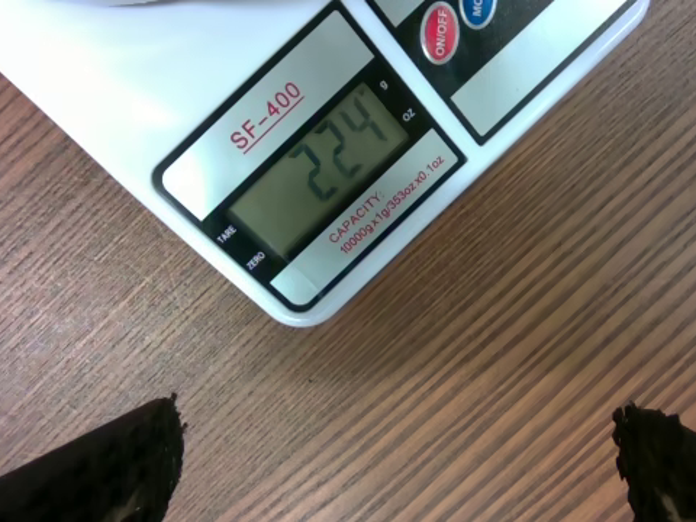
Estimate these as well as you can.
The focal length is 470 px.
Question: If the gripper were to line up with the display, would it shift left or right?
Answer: Left

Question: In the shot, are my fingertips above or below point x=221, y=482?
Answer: Above

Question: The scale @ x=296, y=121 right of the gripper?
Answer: Nope

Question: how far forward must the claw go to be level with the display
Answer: About 5.7 cm

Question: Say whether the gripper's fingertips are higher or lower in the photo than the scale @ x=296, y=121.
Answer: Lower

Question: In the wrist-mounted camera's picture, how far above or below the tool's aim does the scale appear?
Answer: 5.1 cm up

